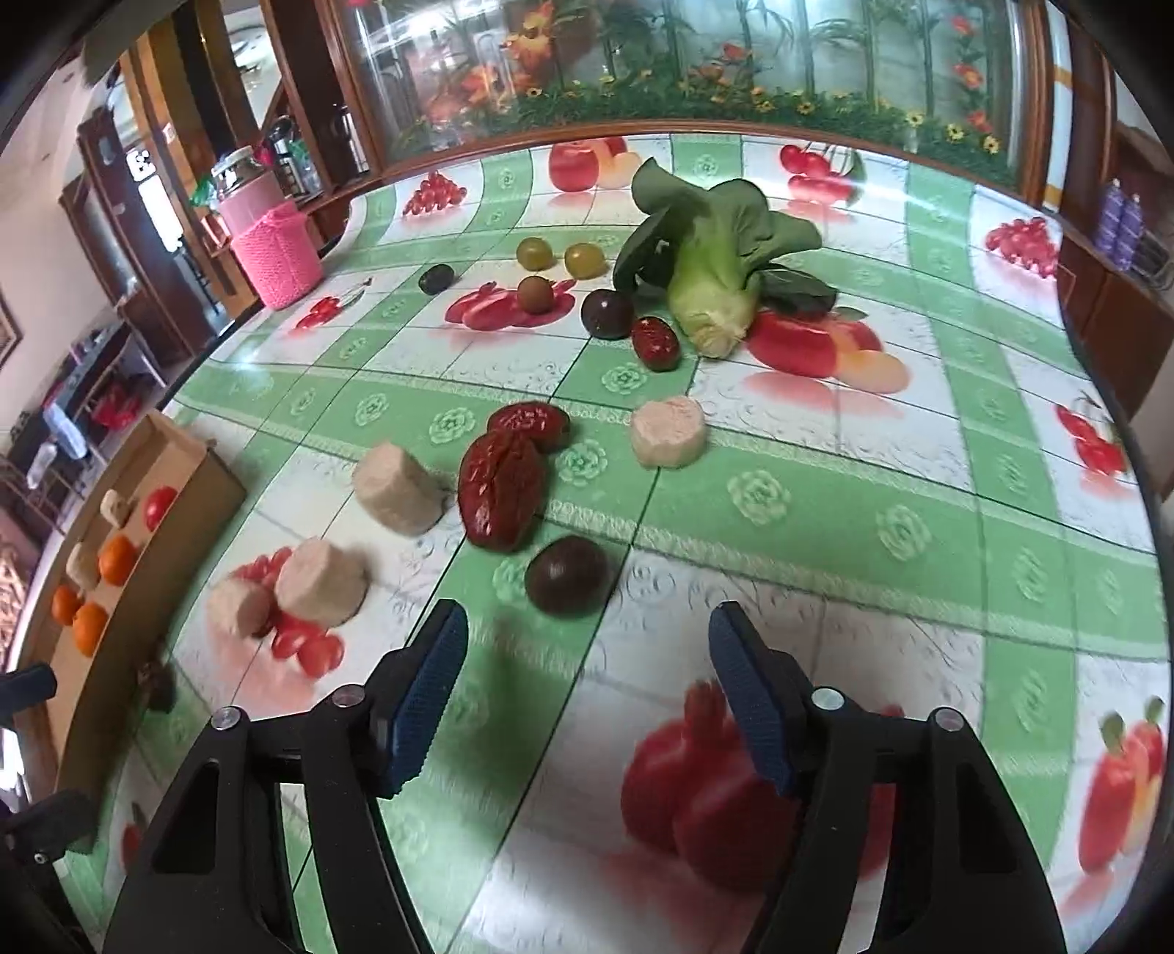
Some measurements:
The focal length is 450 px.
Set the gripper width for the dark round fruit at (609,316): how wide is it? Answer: Around 2.7 cm, I'd say.
